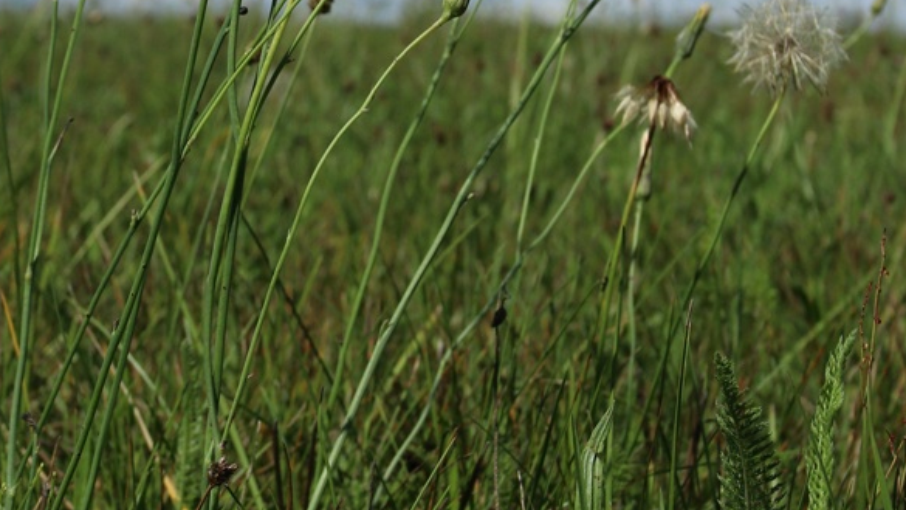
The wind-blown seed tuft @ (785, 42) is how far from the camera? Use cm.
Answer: 50.4 centimetres.
